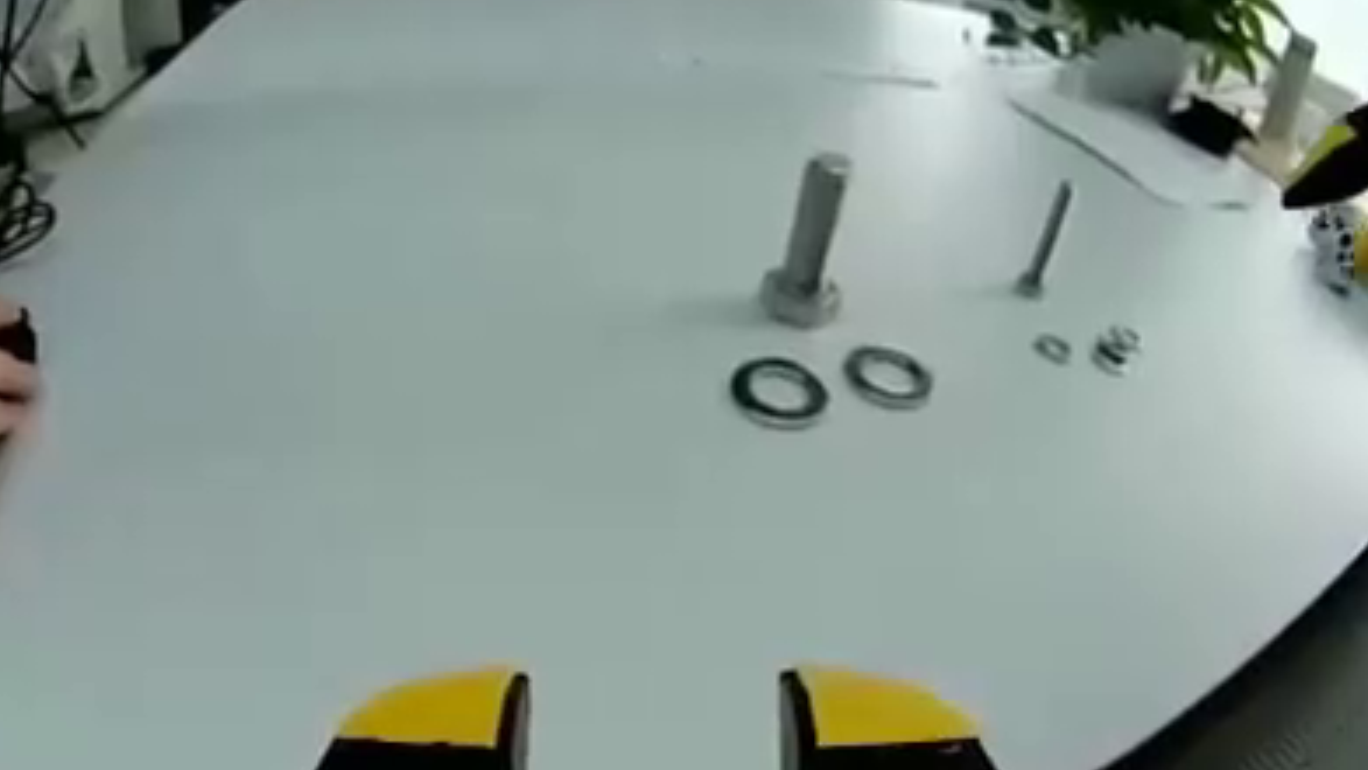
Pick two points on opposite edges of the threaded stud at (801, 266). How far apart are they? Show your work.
Real size ≈ 6.8 cm
Endpoints: (797, 327), (810, 159)
Size in pixels = sqrt((810 - 797)^2 + (327 - 159)^2) = 169 px
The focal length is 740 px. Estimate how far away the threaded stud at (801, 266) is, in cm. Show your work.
Depth = focal length * real size / size in pixels = 740 * 6.8 / 169 = 29.8 cm
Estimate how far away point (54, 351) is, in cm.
23.5
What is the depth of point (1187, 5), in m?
0.708
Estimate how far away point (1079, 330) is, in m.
0.320
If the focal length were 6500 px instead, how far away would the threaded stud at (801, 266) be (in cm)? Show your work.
Depth = focal length * real size / size in pixels = 6500 * 6.8 / 169 = 261.5 cm
